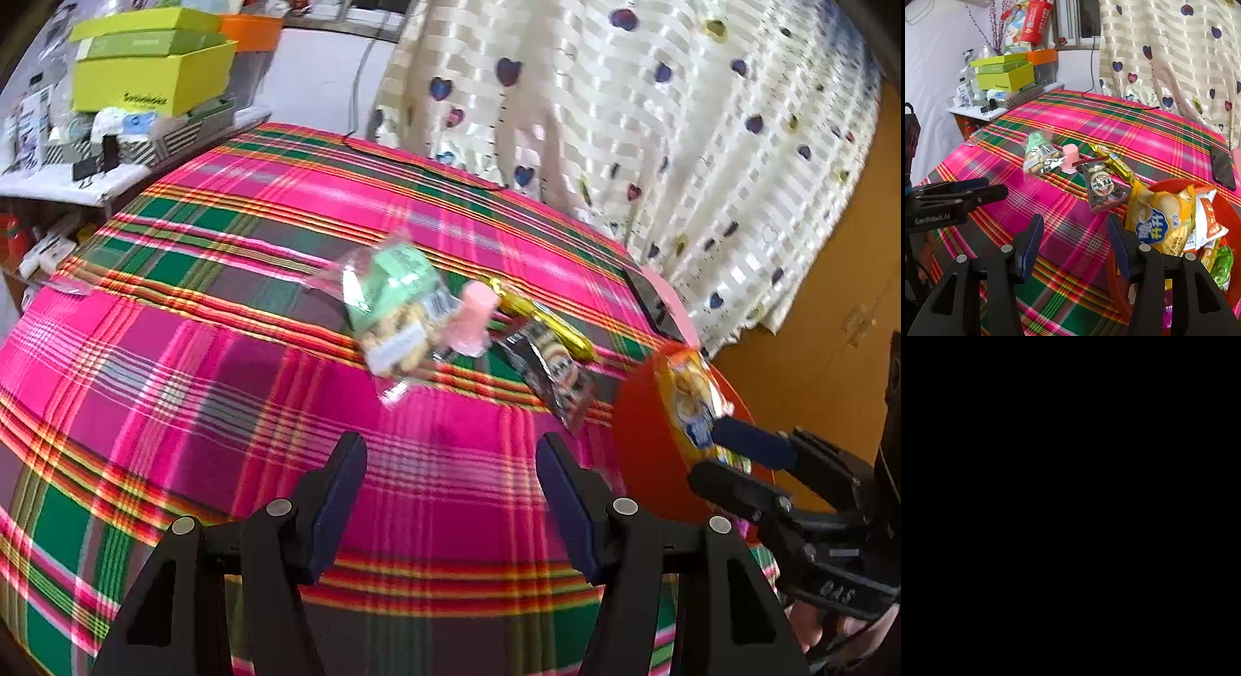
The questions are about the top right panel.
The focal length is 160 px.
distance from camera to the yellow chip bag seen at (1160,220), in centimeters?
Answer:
It's 13 centimeters away.
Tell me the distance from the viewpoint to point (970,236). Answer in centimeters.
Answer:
Around 20 centimeters.
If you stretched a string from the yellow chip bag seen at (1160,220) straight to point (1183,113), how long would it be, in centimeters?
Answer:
Best guess: 58 centimeters.
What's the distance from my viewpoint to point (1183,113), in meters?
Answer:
I'd estimate 0.50 meters.
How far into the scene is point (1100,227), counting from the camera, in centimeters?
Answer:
I'd say 21 centimeters.
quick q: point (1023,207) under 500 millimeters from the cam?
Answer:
yes
